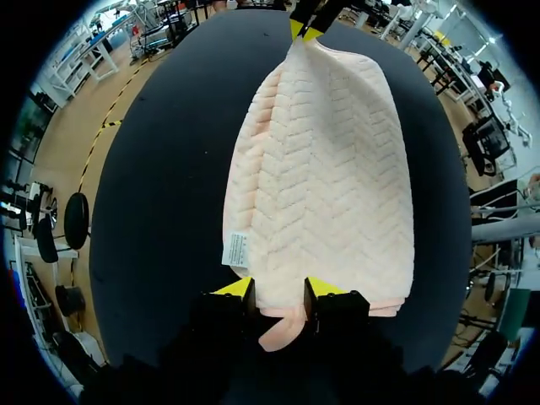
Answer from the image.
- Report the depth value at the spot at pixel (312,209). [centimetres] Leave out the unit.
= 13.5
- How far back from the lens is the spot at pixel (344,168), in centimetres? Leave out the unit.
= 14.5
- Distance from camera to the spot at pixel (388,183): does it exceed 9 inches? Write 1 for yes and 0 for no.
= 0
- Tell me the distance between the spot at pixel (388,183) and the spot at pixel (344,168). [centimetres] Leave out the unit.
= 5.3
